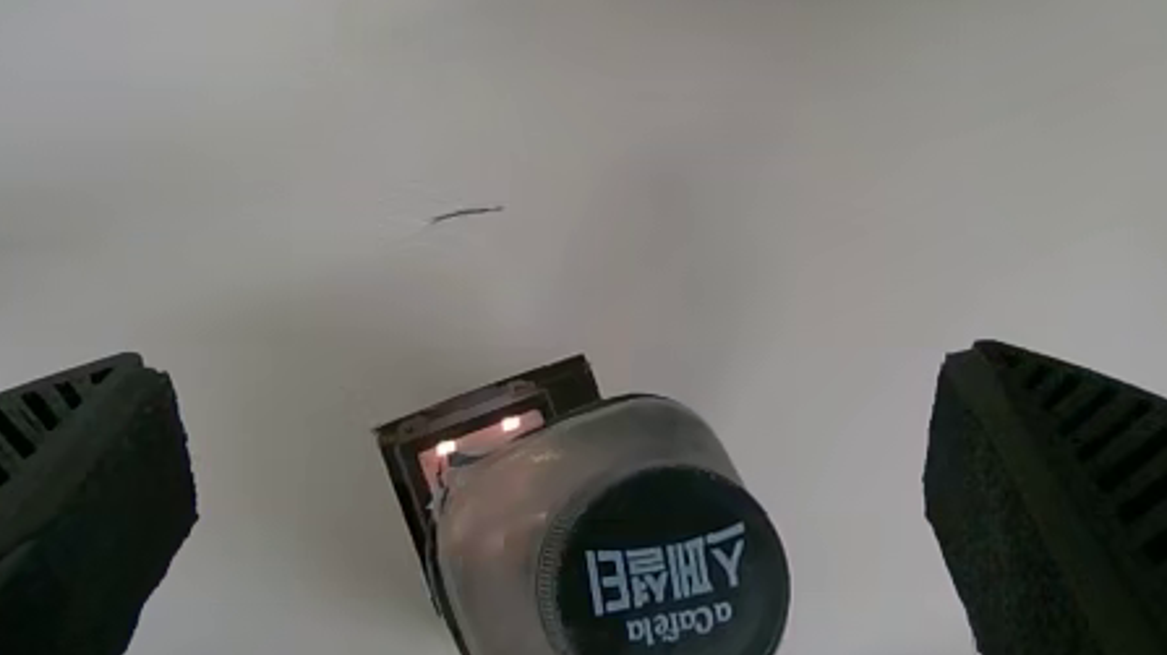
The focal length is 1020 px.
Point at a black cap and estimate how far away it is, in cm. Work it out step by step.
Position in the image: (661, 578)
Endpoints: (557, 647), (776, 537)
Size in pixels = sqrt((776 - 557)^2 + (647 - 537)^2) = 245 px
Real size: about 3.7 cm
Distance from the camera = focal length * real size / size in pixels = 1020 * 3.7 / 245 = 15.4 cm
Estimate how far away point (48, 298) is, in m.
0.302
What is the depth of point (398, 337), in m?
0.321
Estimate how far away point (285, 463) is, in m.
0.307
